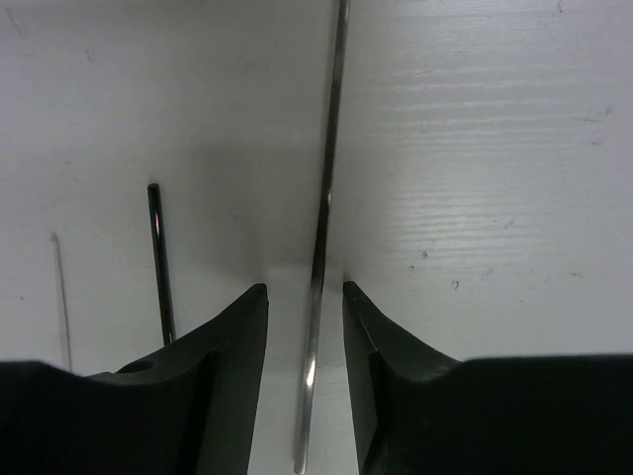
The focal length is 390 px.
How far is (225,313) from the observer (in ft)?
0.36

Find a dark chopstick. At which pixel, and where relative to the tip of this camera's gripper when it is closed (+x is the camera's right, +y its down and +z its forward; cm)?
(158, 257), offset (-5.6, -1.3, 0.0)

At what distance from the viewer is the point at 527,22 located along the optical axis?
10.4 centimetres

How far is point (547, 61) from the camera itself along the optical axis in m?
0.11

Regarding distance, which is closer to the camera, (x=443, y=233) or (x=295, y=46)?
(x=295, y=46)

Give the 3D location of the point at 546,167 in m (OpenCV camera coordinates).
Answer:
(0.073, -0.023, 0.125)

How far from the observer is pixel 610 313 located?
153mm

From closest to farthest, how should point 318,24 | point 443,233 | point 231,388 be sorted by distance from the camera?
point 231,388
point 318,24
point 443,233

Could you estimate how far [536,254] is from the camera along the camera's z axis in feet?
0.46

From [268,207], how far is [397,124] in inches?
2.01

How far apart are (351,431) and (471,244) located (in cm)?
12.0

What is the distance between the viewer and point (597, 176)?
0.12 m

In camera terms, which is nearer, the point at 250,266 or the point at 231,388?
the point at 231,388

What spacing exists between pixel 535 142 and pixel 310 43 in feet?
0.25

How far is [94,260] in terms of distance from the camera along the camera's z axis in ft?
0.50

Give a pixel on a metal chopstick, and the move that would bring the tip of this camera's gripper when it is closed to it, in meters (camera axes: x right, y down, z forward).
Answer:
[326, 198], offset (0.008, -0.034, -0.015)

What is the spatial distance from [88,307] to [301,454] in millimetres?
134

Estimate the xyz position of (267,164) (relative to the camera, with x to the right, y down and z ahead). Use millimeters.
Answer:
(-17, -25, 129)

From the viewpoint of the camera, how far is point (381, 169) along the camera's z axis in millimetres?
128
